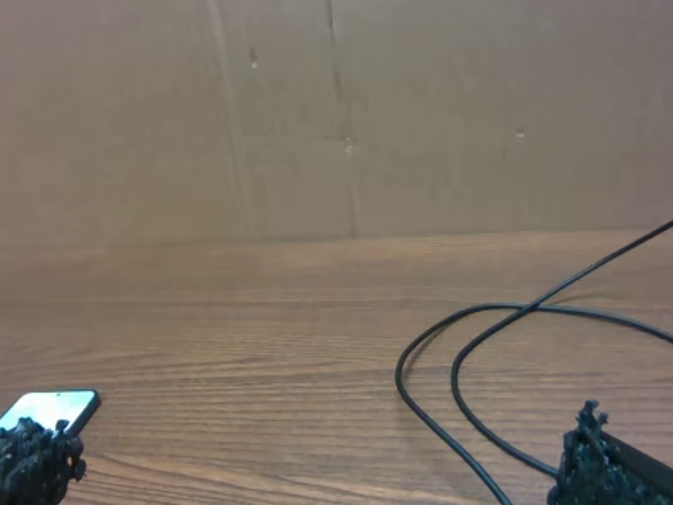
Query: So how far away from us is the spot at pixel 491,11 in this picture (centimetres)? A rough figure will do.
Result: The spot at pixel 491,11 lies at roughly 53 centimetres from the camera.
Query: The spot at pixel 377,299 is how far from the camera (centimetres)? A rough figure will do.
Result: Relative to the camera, the spot at pixel 377,299 sits at a depth of 51 centimetres.
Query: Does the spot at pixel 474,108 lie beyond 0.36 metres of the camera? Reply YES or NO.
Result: YES
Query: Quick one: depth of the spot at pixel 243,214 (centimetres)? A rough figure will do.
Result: In this image, the depth of the spot at pixel 243,214 is roughly 69 centimetres.
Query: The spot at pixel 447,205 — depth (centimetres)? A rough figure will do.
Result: The spot at pixel 447,205 lies at roughly 62 centimetres from the camera.
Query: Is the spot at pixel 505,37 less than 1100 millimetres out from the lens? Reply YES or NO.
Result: YES
